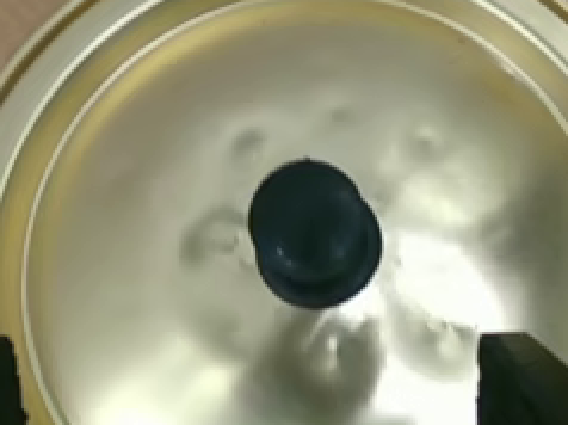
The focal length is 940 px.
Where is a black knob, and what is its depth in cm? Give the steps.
Position in the image: (318, 232)
Opposite edges: (257, 253), (372, 214)
Span in pixels = √((372 - 257)² + (253 - 214)²) = 121 px
Real span ≈ 2.5 cm
Depth = focal length · real span / span in pixels = 940 · 2.5 / 121 = 19.4 cm
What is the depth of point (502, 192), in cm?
21.1
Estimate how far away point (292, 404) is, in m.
0.193
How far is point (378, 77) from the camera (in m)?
0.219
